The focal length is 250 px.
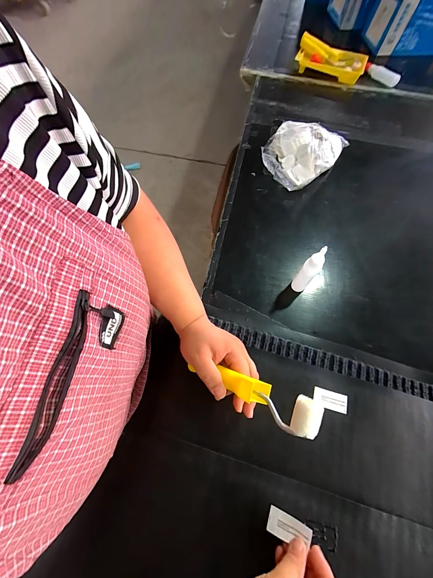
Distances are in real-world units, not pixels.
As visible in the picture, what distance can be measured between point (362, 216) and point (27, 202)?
23.10 inches

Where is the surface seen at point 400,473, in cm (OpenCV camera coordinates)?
(24.9, 24.9, 33.5)

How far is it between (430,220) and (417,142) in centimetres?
24.7

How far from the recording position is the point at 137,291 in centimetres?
27.1

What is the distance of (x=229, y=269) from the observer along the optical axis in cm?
48.3

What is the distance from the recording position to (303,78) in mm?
715

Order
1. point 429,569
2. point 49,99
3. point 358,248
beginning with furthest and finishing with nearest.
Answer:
1. point 358,248
2. point 429,569
3. point 49,99

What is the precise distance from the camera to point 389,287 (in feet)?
1.546

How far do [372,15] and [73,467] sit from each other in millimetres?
1312

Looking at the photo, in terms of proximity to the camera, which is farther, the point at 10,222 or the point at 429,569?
the point at 429,569

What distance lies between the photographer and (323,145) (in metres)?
0.538

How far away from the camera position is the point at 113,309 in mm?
234

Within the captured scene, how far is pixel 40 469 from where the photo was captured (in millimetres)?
182

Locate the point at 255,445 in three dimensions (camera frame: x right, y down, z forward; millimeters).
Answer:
(54, 218, 345)

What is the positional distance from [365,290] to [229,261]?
0.862 feet

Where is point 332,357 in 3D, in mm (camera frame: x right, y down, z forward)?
(191, 112, 408)

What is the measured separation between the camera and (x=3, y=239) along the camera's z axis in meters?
0.154

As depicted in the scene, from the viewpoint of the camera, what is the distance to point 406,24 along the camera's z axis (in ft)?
2.278

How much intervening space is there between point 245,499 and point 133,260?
33.0 cm

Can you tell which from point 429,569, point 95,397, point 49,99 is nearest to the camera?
point 49,99

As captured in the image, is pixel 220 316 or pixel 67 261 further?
pixel 220 316

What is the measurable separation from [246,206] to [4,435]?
522 millimetres

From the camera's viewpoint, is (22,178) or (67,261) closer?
(22,178)
